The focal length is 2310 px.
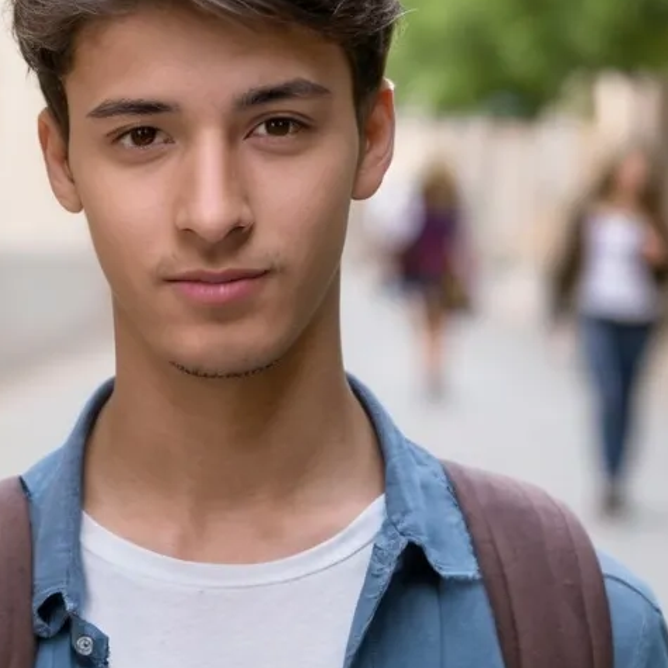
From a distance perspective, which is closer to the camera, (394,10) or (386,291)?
(394,10)

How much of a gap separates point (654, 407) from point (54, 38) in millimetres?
18547

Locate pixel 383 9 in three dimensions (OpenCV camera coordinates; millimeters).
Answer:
(39, -259, 1850)

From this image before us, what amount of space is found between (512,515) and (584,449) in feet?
44.9

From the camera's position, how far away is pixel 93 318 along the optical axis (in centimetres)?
3597

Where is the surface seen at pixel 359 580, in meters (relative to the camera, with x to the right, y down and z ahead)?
(0.02, 0.20, 1.85)

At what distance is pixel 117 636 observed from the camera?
5.90 ft

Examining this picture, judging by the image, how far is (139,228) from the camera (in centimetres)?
180

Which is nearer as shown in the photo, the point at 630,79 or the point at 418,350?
the point at 418,350

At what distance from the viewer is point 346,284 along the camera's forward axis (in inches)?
2325

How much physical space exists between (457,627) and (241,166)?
0.40 m

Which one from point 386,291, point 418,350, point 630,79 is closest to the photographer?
point 418,350

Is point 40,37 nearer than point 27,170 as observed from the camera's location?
Yes

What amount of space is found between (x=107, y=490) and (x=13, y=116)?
995 inches

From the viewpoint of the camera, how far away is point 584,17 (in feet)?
87.5

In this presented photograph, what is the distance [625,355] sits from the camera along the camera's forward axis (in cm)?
1170

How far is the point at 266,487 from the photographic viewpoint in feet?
6.18

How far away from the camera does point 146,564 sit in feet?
6.04

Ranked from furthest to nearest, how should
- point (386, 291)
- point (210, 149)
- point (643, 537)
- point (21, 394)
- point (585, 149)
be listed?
point (585, 149)
point (386, 291)
point (21, 394)
point (643, 537)
point (210, 149)

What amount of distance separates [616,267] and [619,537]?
1.34 meters

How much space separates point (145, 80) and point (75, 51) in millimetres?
84

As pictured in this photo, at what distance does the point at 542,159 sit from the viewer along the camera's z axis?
2965 inches

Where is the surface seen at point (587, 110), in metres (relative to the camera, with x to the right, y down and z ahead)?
(3.76, -3.33, 34.75)
